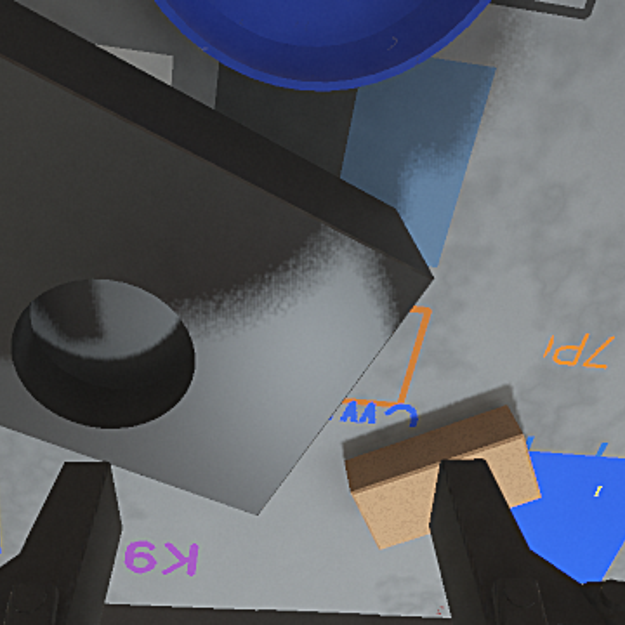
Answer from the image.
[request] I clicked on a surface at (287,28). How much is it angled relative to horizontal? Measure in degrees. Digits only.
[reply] 0
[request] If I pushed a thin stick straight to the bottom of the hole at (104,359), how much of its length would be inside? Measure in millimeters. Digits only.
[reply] 15
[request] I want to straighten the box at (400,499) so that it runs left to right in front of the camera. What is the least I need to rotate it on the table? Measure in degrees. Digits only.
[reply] 21
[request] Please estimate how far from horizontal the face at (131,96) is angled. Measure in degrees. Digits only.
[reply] 90
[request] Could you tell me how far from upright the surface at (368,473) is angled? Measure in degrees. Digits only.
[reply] 0
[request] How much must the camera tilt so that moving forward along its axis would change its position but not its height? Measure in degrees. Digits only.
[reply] 59
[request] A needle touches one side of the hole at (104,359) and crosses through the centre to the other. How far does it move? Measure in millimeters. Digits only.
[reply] 39
